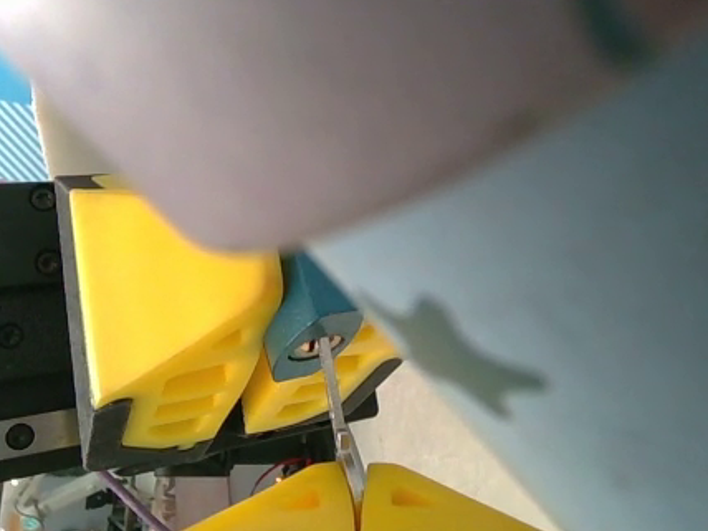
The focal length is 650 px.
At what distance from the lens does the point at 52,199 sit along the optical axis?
0.147 metres

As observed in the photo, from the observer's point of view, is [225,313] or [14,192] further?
[14,192]

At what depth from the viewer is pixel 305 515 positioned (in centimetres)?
7.6

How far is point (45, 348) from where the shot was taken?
5.74 inches

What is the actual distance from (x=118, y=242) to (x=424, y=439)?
0.294 m

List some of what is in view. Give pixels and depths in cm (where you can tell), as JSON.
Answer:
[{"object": "padlock", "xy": [308, 326], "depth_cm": 8.7}, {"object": "key", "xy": [339, 429]}]

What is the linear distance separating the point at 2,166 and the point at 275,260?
2.268ft

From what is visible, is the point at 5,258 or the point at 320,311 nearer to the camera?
the point at 320,311

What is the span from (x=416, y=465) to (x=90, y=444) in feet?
0.931

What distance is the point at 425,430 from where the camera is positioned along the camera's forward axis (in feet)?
1.181

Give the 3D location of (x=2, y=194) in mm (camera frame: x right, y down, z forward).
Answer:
(-79, -16, 144)

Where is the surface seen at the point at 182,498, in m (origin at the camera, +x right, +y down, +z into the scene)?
(-0.217, 0.295, 0.822)

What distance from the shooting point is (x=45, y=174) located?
0.690m

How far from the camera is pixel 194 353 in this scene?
0.090m

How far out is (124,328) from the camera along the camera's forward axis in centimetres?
9.3

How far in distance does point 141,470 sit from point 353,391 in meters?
0.046

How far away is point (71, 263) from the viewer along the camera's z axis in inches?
4.06
